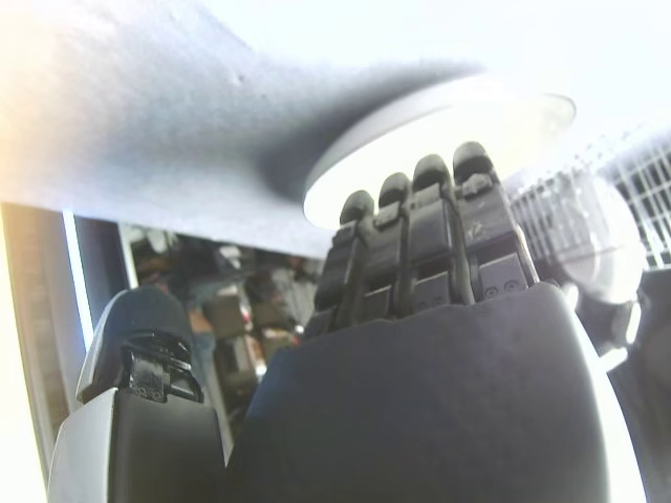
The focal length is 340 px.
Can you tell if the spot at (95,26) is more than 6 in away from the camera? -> no
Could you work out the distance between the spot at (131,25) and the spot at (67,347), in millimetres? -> 446 mm
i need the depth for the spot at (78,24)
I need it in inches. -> 4.0 in
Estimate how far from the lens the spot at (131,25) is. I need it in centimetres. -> 10.7 cm
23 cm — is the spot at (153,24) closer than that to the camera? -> yes
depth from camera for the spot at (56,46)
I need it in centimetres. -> 10.6 cm
